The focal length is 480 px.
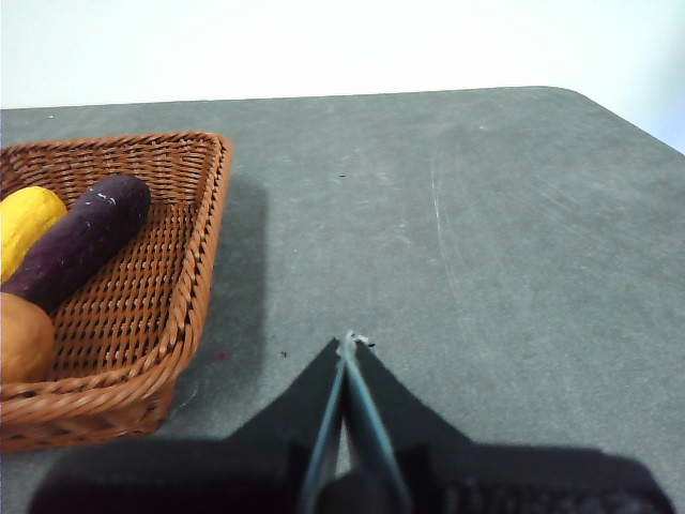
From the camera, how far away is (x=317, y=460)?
81 millimetres

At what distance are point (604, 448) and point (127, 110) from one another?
66.4 centimetres

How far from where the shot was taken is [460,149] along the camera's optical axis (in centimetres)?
54.3

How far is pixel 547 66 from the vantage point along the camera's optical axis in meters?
0.719

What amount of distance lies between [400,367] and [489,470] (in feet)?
0.739

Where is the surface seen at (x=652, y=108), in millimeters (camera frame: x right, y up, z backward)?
(483, 236, -777)

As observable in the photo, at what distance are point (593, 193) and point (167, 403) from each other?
403 mm

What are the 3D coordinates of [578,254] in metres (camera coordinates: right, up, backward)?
(0.173, 0.001, -0.369)

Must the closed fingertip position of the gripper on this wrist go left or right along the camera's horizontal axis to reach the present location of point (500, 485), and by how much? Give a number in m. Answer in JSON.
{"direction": "right", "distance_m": 0.016}

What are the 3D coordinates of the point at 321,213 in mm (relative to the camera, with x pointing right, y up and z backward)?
(-26, 37, -423)

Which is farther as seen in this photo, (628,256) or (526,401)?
(628,256)

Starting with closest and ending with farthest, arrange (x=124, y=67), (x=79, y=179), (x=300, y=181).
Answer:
(x=79, y=179)
(x=300, y=181)
(x=124, y=67)

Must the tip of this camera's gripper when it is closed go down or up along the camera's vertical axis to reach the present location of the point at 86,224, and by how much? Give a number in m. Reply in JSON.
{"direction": "up", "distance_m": 0.046}

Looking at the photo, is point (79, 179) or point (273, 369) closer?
point (273, 369)

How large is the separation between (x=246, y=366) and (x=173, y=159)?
0.211 metres

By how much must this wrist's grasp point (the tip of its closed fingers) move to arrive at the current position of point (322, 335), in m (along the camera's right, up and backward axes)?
(-0.017, -0.024, -0.164)

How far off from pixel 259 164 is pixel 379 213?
0.162 metres

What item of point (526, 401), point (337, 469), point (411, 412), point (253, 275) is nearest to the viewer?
point (411, 412)

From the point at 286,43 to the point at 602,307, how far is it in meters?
0.535

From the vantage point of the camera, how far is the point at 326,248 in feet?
1.237

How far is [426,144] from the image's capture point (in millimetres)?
556

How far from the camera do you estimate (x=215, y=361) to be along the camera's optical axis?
28.0 centimetres

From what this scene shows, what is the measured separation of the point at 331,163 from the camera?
1.683ft

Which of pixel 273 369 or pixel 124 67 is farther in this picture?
pixel 124 67

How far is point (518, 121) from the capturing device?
61.9 centimetres

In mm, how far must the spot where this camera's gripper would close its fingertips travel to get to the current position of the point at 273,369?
153

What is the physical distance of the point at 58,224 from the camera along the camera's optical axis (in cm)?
31.2
